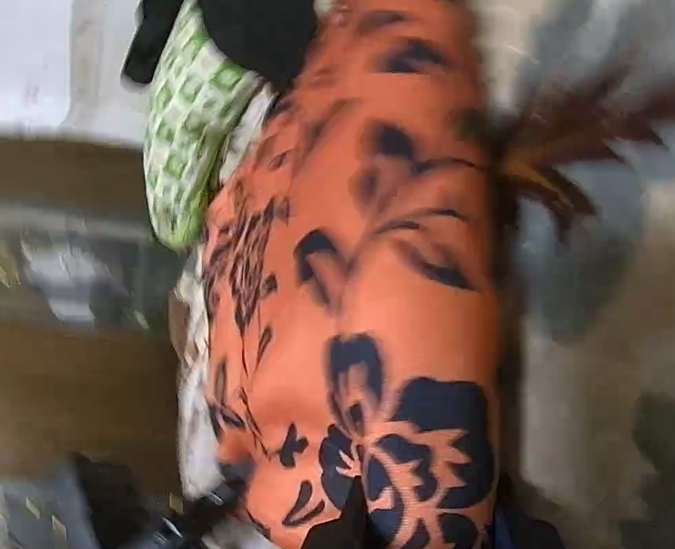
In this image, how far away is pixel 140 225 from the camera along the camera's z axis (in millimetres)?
1187

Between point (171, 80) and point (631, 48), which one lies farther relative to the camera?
point (171, 80)

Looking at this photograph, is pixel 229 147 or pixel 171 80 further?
pixel 229 147

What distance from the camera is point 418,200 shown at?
0.120 meters

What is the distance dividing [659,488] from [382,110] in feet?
0.485

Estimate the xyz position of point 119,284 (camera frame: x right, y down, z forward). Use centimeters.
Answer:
(-63.0, -0.6, 111.9)

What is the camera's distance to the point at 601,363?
4.24 inches

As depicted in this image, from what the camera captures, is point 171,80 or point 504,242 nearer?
point 504,242

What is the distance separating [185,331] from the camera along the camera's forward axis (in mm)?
797

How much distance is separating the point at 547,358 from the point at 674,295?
4.9 centimetres

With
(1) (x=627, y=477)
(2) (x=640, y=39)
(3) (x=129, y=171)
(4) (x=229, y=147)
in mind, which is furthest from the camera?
(3) (x=129, y=171)

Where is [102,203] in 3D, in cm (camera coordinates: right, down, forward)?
(-71.3, -25.0, 114.5)

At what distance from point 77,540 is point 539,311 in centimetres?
30.2

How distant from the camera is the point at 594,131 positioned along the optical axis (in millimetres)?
128

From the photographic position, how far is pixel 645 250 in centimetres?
10.3

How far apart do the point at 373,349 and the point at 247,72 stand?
0.528 metres

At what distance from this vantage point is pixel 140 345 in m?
1.095

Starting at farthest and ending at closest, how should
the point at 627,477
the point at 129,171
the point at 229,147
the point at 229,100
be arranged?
1. the point at 129,171
2. the point at 229,147
3. the point at 229,100
4. the point at 627,477

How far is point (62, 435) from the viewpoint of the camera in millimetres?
929

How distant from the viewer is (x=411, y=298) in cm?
10.7

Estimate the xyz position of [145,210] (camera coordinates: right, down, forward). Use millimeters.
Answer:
(-587, -220, 1205)

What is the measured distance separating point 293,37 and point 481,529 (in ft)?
1.695

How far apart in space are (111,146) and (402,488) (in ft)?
4.615
